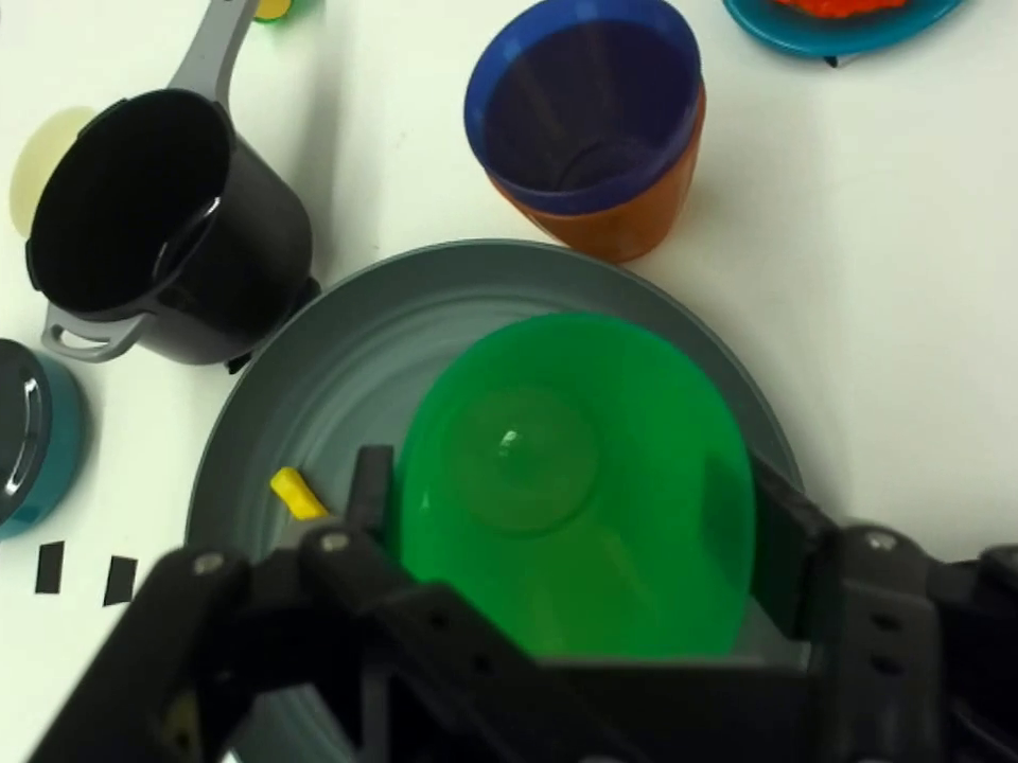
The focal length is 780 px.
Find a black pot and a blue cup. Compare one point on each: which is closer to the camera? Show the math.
Black pot: at (171, 224), depth ≈ 42.3 cm
Blue cup: at (585, 77), depth ≈ 27.0 cm
Depths: 27.0 < 42.3
Closer: blue cup
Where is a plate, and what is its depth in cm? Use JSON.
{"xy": [336, 383], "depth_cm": 36.2}
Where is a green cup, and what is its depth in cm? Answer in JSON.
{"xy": [576, 512], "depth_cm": 15.3}
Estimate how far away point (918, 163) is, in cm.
29.5
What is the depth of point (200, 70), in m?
0.356
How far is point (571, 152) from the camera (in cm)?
28.1
